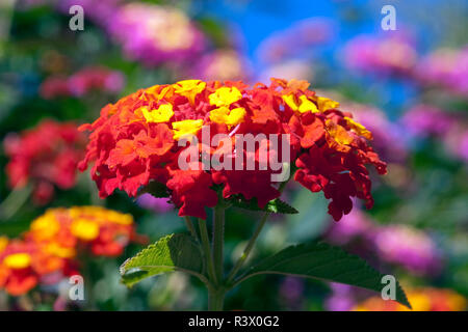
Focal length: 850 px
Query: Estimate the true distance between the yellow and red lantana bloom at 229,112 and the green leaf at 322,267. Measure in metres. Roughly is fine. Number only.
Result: 0.03
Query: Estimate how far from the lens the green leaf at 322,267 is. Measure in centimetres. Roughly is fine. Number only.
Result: 14
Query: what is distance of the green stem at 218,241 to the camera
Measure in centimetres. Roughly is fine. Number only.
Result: 14
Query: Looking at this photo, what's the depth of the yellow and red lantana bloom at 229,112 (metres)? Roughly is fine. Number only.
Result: 0.13
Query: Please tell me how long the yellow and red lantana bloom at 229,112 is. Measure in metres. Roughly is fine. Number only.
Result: 0.05
